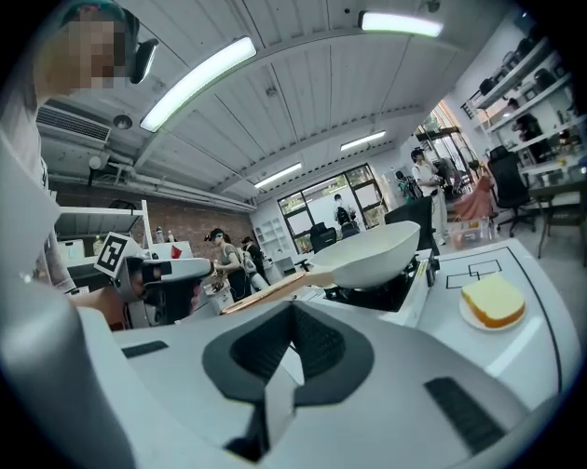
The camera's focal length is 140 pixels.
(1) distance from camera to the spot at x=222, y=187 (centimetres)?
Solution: 295cm
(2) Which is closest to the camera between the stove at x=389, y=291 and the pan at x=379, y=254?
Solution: the pan
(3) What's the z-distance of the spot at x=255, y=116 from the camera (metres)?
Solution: 1.63m
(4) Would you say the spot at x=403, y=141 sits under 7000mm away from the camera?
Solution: yes
